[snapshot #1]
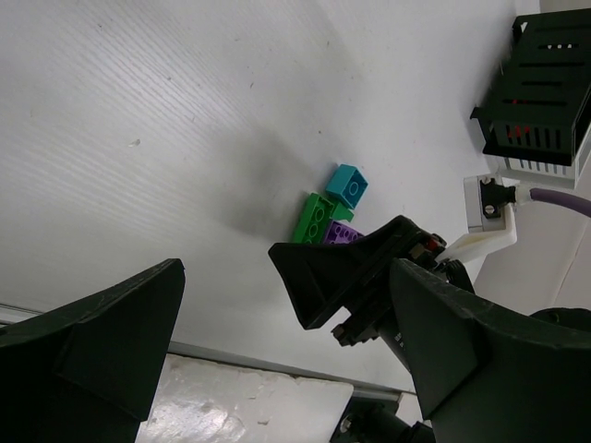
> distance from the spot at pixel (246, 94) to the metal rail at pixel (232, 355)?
23.0 cm
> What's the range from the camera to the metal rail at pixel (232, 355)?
33.6 cm
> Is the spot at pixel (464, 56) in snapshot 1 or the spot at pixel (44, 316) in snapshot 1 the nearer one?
the spot at pixel (44, 316) in snapshot 1
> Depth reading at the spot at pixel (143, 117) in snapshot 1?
22.0 cm
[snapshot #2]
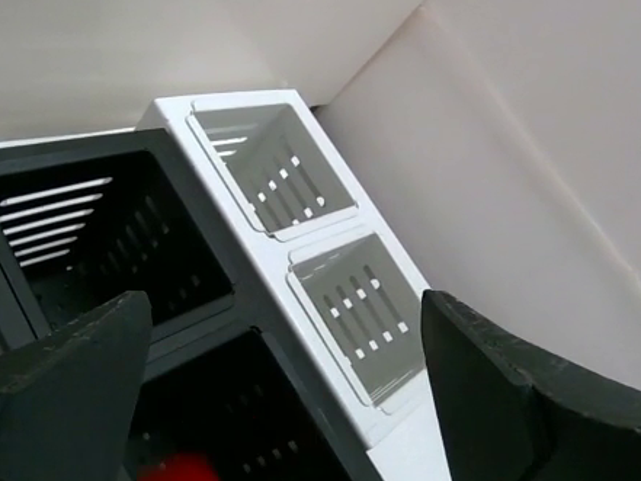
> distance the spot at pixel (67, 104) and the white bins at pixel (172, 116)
16.9 cm
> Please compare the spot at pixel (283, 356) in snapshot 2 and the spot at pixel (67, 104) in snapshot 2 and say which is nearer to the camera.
the spot at pixel (283, 356) in snapshot 2
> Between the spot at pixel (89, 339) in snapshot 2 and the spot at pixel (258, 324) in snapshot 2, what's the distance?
13.0 cm
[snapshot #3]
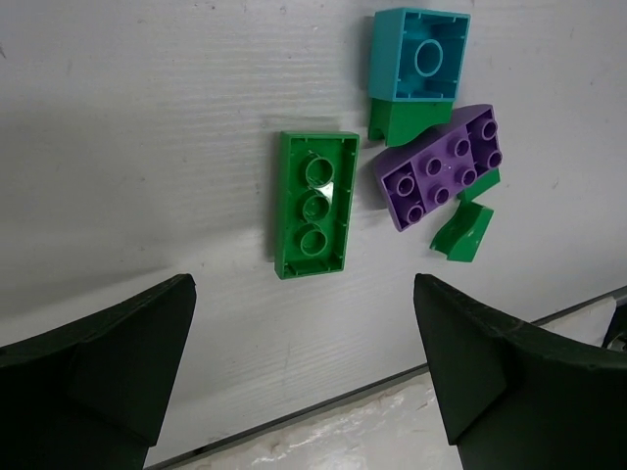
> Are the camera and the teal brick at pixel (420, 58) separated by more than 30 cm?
no
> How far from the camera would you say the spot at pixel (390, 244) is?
20.5 cm
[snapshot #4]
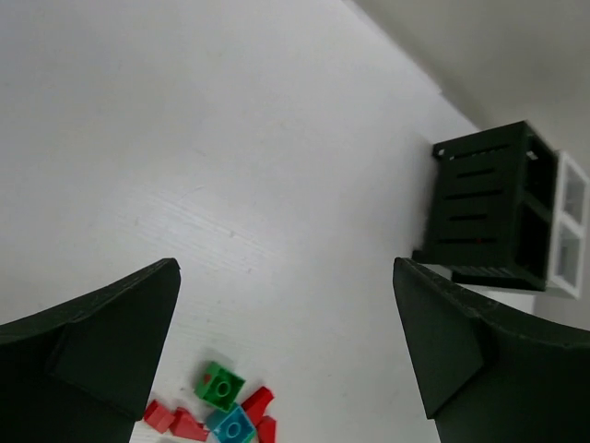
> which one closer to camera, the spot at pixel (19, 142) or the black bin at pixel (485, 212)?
the spot at pixel (19, 142)
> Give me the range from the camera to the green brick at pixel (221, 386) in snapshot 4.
32.7 cm
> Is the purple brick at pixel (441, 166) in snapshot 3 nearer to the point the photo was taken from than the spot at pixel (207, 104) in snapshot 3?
no
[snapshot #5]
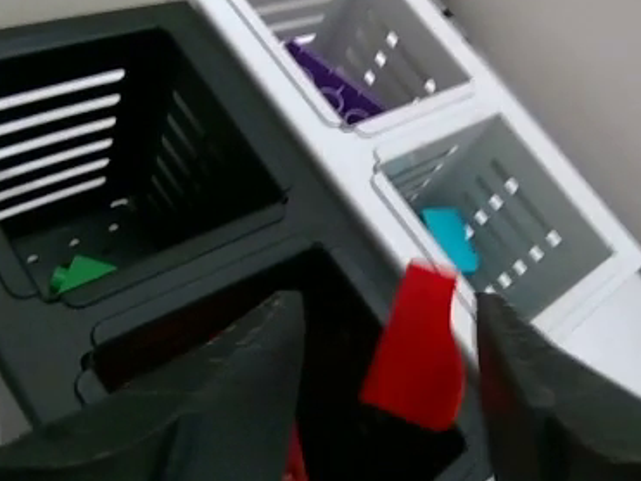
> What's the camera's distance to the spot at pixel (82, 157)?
26.7 cm
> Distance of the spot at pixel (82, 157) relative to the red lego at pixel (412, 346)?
16.8 cm
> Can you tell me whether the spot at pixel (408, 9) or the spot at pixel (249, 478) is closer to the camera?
the spot at pixel (249, 478)
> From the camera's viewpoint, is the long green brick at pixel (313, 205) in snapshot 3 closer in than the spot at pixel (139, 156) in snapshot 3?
no
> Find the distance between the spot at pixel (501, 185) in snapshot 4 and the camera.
43.3 cm
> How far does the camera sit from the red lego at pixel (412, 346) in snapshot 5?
15.2 cm
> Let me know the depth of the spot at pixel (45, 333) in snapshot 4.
7.5 cm
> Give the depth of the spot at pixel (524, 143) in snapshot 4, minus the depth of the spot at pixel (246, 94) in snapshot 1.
16.8 cm
